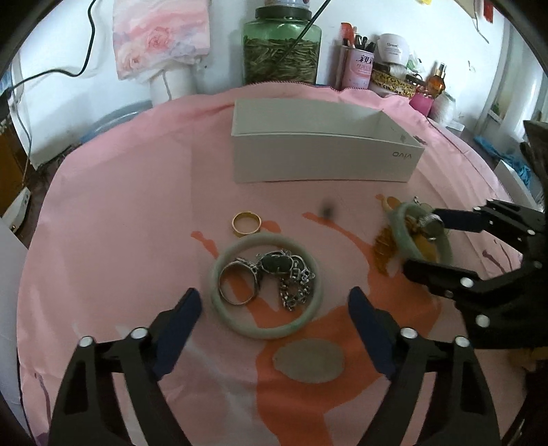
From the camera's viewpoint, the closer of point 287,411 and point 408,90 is point 287,411.
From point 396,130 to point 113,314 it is 0.319 meters.
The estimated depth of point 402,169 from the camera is 0.181 meters.
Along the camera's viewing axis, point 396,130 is 0.194 meters out.
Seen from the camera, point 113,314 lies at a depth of 0.105 meters.
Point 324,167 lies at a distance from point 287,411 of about 0.180 meters.
